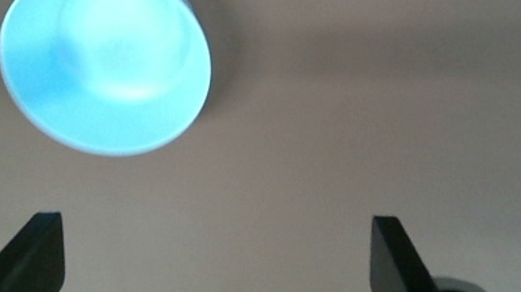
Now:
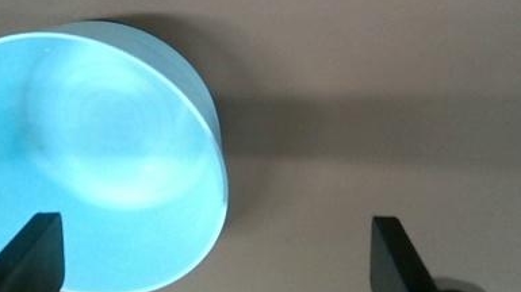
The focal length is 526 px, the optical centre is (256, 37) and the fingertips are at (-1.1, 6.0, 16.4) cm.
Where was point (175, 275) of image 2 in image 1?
[171, 133]
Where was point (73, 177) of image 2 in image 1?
[95, 79]
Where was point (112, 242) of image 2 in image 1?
[124, 123]
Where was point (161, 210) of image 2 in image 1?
[160, 99]
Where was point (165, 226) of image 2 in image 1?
[163, 110]
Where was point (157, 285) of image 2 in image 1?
[155, 145]
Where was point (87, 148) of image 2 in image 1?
[105, 57]
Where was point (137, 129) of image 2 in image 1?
[143, 41]
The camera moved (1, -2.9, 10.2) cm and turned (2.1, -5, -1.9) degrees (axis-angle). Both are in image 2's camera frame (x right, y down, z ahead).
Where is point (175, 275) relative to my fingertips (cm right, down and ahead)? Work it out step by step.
Same point in image 1: (171, 133)
Lens distortion: small
Corrected for the turn = (171, 133) rotated by (-2.1, 5, 1.9) degrees = (214, 150)
Disparity in y = 150 - 275 = -125 px
Pixels from centre = 150 - 37 = 113 px
Depth = (focal length · move down - pixels from centre · move ahead) / disparity = (526 · (-2.9) - 113 · 10.2) / (-125) = (-1525.4 - 1152.6) / (-125) = -2678 / (-125) = 21.4 cm
Right of the camera = (x - centre x) · depth / focal length = (175 - 256) · 21.4 / 526 = -3.3 cm
Down from the camera = (y - centre y) · depth / focal length = (275 - 37) · 21.4 / 526 = 9.7 cm
Offset = (right, down, depth) - fingertips = (-3.3, 9.7, 21.4) - (-1.1, 6.0, 16.4) = (-2.2, 3.7, 5.0) cm
Between the fingers? no
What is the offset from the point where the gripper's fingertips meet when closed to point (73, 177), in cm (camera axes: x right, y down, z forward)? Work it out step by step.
Same point in image 1: (95, 79)
Lens distortion: small
Corrected for the turn = (95, 79) rotated by (-2.1, 5, 1.9) degrees = (142, 93)
Disparity in y = 93 - 177 = -84 px
Pixels from centre = 93 - 37 = 56 px
Depth = (focal length · move down - pixels from centre · move ahead) / disparity = (526 · (-2.9) - 56 · 10.2) / (-84) = (-1525.4 - 571.2) / (-84) = -2096.6 / (-84) = 25.0 cm
Right of the camera = (x - centre x) · depth / focal length = (73 - 256) · 25.0 / 526 = -8.7 cm
Down from the camera = (y - centre y) · depth / focal length = (177 - 37) · 25.0 / 526 = 6.7 cm
Offset = (right, down, depth) - fingertips = (-8.7, 6.7, 25.0) - (-1.1, 6.0, 16.4) = (-7.6, 0.7, 8.6) cm
Between the fingers? no
